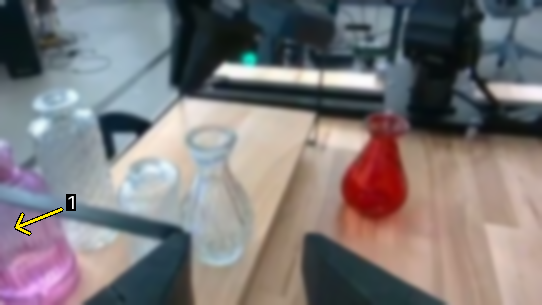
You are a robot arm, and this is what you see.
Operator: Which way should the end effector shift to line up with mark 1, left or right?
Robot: left
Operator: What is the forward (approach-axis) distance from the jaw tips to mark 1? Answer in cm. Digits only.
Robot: 16.7
